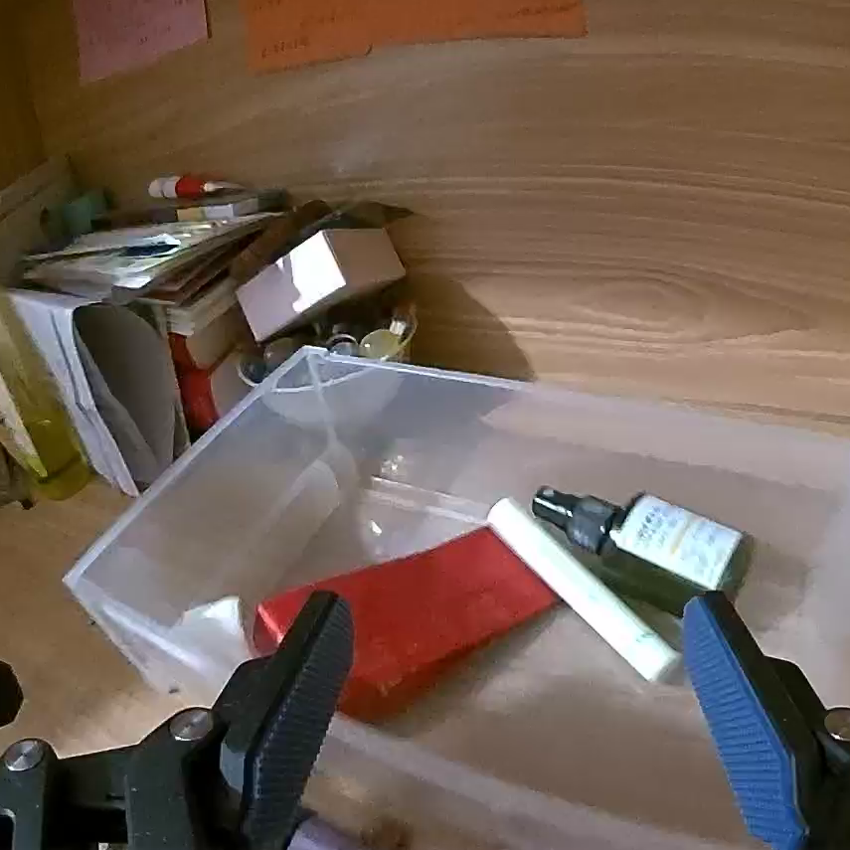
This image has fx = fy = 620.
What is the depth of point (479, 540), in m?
0.272
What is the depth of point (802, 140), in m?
0.251
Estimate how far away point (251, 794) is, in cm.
6.3
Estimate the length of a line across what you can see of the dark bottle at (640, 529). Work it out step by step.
Physical size ≈ 4.0 cm
Opposite edges: (617, 590), (654, 496)
Size in the image = √((654 − 617)² + (590 − 496)²) = 101 px
